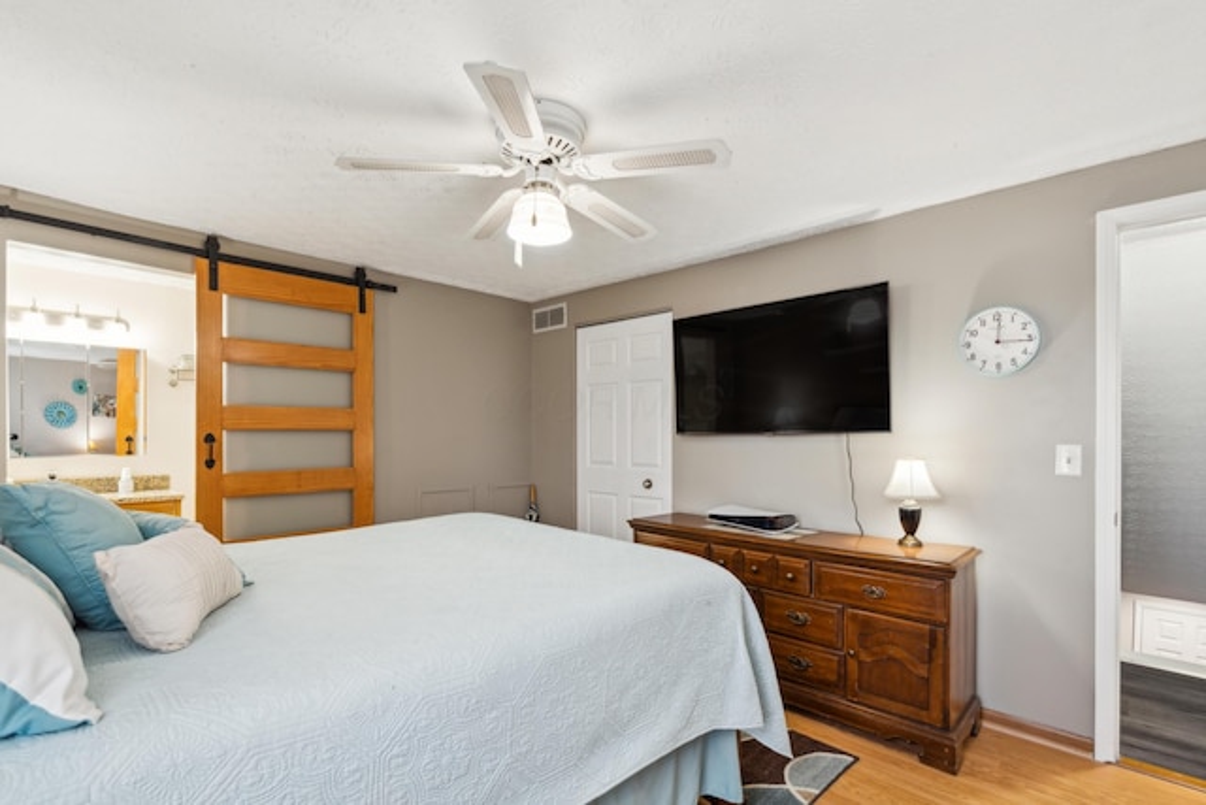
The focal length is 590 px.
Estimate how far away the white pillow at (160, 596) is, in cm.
132.2
